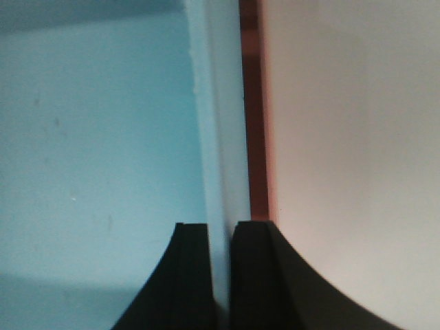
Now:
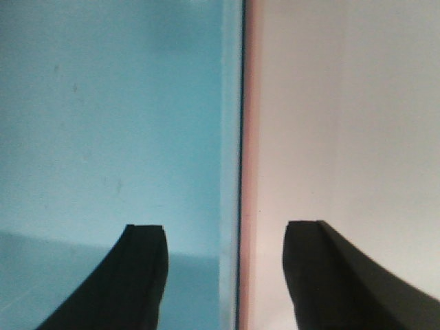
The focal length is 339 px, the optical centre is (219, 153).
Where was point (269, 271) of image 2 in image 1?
hidden
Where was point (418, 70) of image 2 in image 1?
[405, 89]
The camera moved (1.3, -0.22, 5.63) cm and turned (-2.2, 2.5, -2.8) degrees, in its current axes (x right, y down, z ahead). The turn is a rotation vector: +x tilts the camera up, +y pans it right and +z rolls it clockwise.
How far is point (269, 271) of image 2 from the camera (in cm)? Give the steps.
Match in image 1: hidden, so can't triangulate
Depth ≈ 24.2 cm
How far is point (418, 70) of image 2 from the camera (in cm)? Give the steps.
Match in image 1: (405, 89)
Lens distortion: small
Without the rotation = (405, 89) rotated by (2.2, -2.5, 2.8) degrees = (391, 86)
Parallax in x = 391 − 418 = -27 px
Pixels from centre = 391 − 219 = 172 px
Depth = (focal length × move right − pixels from centre × move ahead) / parallax = (339 × 1.3 − 172 × 5.63) / (-27) = (440.7 − 968.36) / (-27) = -527.66 / (-27) = 19.5 cm
